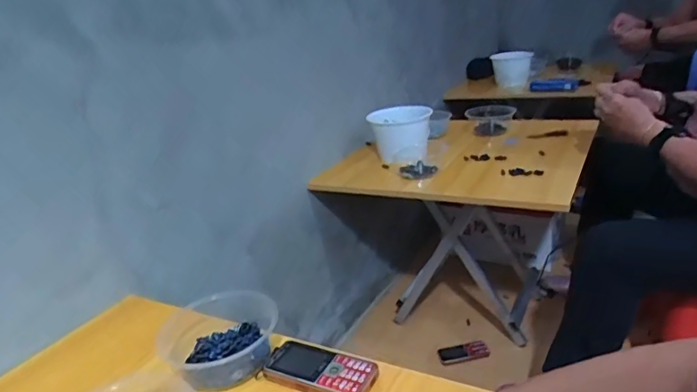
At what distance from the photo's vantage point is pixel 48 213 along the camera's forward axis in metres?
0.685

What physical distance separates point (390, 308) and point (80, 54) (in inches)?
44.20

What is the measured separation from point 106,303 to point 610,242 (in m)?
0.882

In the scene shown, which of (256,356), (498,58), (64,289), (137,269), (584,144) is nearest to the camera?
(256,356)

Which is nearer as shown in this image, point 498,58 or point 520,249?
point 520,249

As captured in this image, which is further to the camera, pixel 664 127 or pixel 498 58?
pixel 498 58

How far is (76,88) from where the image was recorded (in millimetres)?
706

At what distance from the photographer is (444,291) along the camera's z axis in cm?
159.5

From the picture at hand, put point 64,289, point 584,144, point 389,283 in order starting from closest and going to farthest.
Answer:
1. point 64,289
2. point 584,144
3. point 389,283

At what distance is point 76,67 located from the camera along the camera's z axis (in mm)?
700

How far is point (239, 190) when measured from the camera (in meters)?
1.141

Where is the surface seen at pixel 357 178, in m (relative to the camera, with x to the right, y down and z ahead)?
(0.022, -0.044, 1.196)

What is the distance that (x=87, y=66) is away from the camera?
0.717 meters

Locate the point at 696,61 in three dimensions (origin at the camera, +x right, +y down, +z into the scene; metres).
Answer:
(0.990, -0.382, 1.387)

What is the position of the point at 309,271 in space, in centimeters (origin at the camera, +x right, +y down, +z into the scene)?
(-10.6, 20.2, 131.0)

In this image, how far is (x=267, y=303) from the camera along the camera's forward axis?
0.645m

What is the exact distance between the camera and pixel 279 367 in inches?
22.00

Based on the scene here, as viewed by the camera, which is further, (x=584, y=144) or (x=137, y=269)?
(x=584, y=144)

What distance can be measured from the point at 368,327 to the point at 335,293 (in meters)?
0.161

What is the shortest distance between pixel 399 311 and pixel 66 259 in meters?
1.019

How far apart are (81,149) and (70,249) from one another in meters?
0.148

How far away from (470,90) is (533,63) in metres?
0.305

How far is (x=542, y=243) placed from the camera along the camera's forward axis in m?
1.628
